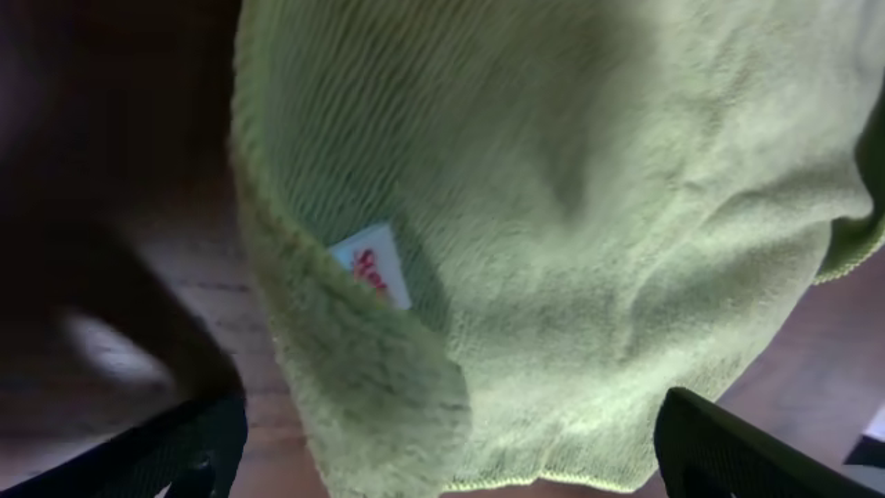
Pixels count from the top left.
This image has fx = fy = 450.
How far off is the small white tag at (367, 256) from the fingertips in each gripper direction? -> Left by 16 millimeters / up by 28 millimeters / forward by 16 millimeters.
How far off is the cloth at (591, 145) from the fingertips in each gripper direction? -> Right by 40 millimeters / up by 44 millimeters / forward by 51 millimeters.
